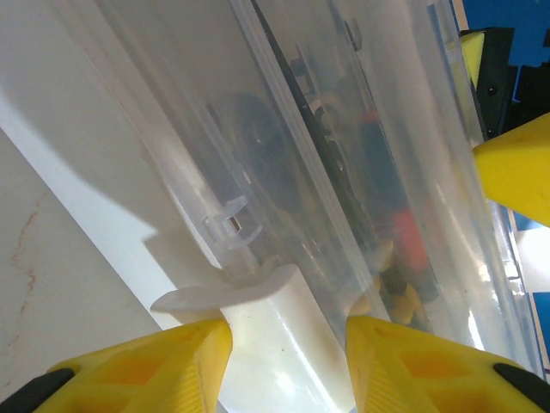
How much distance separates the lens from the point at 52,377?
0.06m

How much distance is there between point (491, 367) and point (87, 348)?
12.4cm

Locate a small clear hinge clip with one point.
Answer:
(230, 225)

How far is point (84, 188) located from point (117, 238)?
23mm

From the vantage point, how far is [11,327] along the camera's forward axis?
0.343 feet

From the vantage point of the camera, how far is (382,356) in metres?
0.07

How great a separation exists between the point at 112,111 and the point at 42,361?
9.9cm

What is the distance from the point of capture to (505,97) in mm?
193

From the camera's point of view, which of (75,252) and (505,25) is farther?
(505,25)

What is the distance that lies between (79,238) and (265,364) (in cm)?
8.4

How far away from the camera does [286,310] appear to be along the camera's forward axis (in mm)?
85

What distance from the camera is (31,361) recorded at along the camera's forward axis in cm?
10.7

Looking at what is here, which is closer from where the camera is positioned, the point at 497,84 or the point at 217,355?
the point at 217,355

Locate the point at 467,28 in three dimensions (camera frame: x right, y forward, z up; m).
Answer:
(0.308, 0.537, 0.284)

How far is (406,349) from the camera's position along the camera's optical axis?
7.0 cm

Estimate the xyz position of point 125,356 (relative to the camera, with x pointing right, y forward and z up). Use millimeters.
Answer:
(-32, 71, -32)

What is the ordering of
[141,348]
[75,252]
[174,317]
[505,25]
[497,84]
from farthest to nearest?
[505,25] → [497,84] → [75,252] → [174,317] → [141,348]

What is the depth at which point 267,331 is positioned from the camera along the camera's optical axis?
8.6 centimetres
